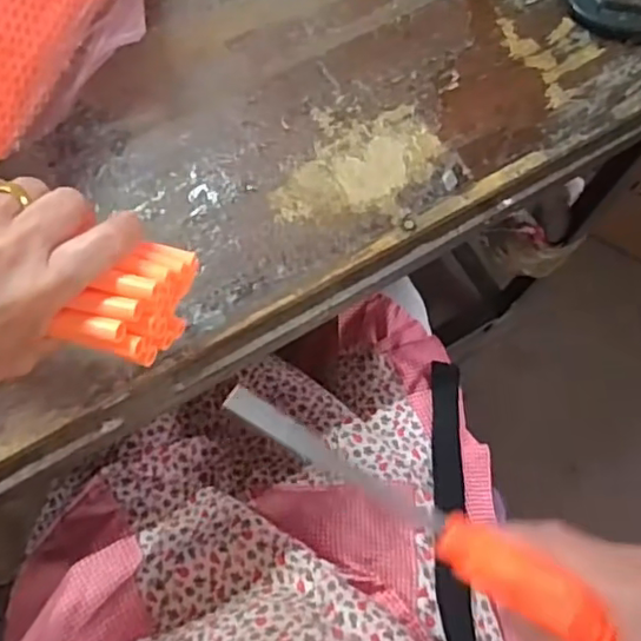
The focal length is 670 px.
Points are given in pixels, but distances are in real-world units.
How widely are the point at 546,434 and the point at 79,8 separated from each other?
0.996m

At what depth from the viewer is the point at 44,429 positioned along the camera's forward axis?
43.5 centimetres

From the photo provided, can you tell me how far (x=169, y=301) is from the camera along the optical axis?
1.054 feet

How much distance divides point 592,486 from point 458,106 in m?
0.892

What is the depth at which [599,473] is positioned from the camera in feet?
3.833

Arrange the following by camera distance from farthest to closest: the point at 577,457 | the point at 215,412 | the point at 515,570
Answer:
the point at 577,457 → the point at 215,412 → the point at 515,570

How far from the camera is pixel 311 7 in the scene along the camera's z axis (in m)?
0.500

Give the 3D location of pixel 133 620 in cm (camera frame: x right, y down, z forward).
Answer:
(-11.8, 18.5, 47.4)

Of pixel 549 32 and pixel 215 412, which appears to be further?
pixel 215 412

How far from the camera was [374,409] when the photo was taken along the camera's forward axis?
552mm

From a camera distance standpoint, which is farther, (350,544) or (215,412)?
(215,412)

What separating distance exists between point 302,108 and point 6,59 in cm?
20.0

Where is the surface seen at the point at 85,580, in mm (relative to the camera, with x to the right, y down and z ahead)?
(-158, 170, 502)

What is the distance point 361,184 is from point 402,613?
0.279 m

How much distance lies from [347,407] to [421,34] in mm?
303

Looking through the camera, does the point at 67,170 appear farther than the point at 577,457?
No

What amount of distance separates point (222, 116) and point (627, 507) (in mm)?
1002

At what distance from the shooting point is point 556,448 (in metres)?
1.179

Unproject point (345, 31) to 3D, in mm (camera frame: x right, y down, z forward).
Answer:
(20, -226, 494)

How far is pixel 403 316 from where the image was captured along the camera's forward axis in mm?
593

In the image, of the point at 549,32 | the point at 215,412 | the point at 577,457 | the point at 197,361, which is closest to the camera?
the point at 197,361

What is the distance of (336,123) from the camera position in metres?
0.477

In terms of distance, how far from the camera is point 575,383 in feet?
3.793
